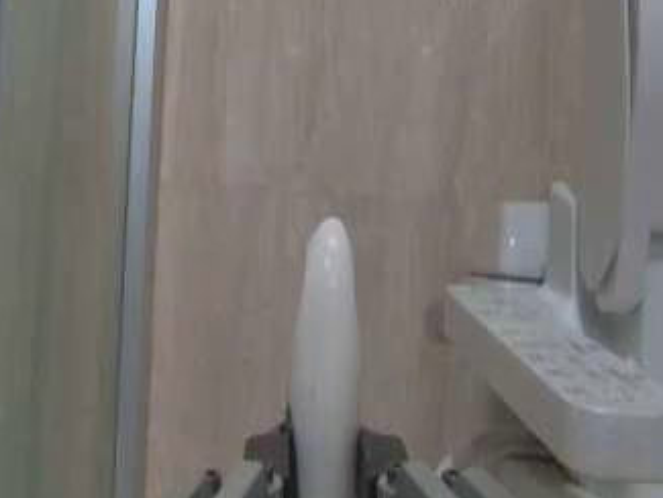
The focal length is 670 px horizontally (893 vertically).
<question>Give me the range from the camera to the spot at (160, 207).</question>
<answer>80.9 cm.</answer>
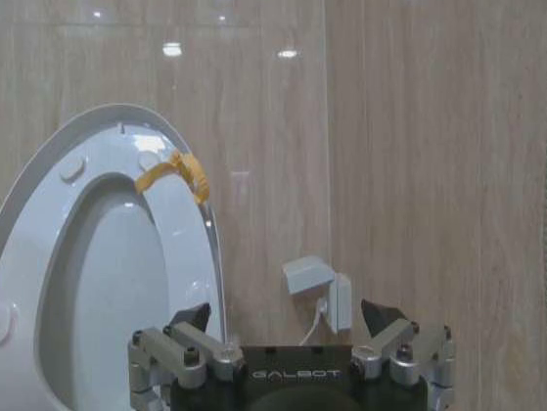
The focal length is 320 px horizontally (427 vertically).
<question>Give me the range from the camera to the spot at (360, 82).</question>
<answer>67.9 cm.</answer>
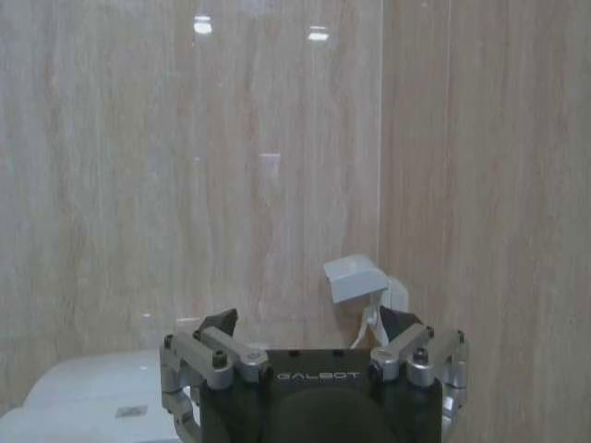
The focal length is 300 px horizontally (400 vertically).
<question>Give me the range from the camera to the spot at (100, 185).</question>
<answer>64.0 cm.</answer>
